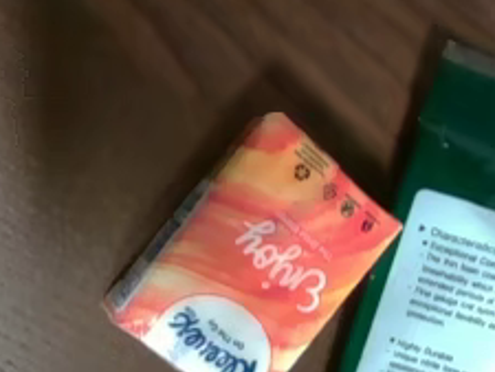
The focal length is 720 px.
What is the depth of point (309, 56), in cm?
22.4
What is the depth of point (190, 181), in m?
0.22
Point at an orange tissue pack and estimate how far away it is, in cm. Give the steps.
Position in the image: (254, 263)
Endpoints: (171, 364), (340, 167)
Size in the image = sqrt((340 - 171)^2 + (364 - 167)^2) = 260 px
True size ≈ 7.4 cm
Depth = focal length * true size / size in the image = 720 * 7.4 / 260 = 20.5 cm
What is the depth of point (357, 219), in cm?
20.6
